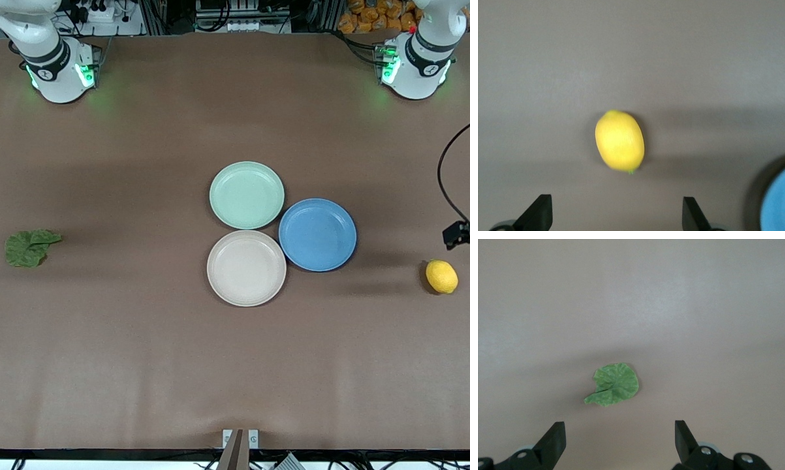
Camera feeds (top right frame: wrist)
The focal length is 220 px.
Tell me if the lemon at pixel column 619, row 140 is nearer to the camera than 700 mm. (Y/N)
Y
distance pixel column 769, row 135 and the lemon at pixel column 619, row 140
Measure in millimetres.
Best guess: 234 mm.
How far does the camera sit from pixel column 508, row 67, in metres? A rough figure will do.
It's about 0.34 m away.
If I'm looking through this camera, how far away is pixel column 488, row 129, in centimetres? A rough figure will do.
About 35 cm.
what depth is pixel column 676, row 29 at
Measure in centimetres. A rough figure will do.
It's about 33 cm away.
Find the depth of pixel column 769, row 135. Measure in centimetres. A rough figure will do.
The depth is 34 cm.
